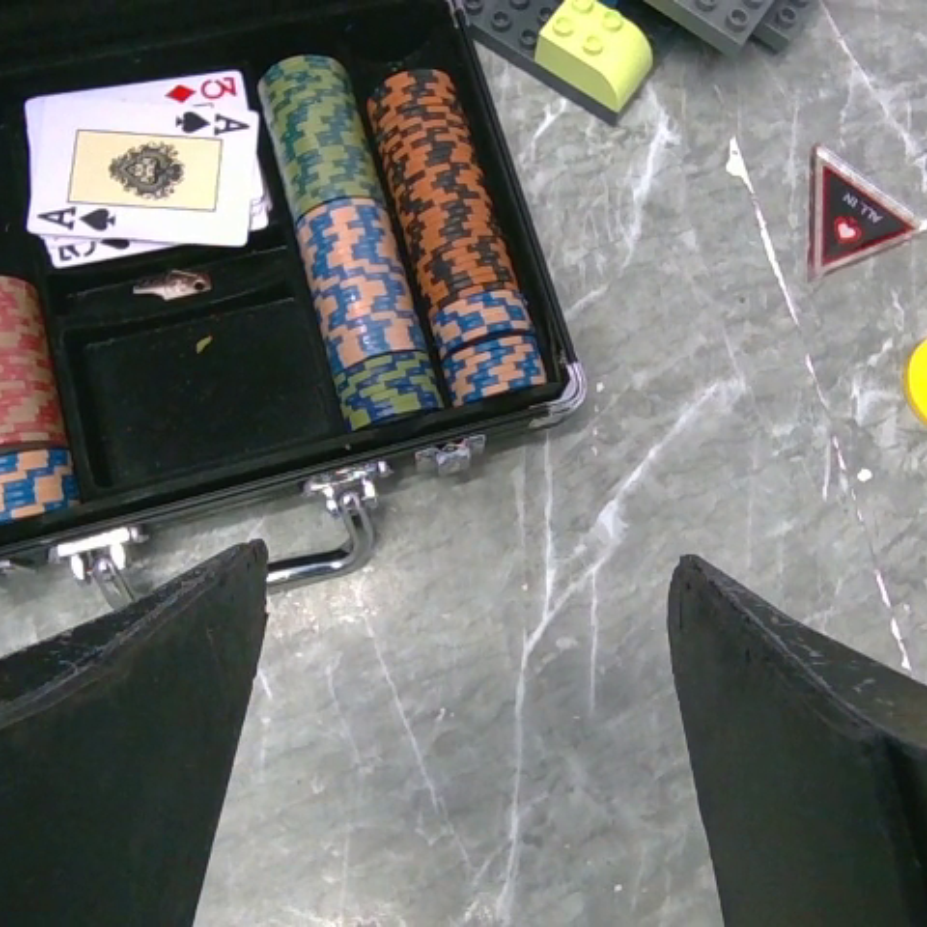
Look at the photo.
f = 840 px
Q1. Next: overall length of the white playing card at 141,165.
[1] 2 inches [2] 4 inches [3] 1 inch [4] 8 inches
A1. 2

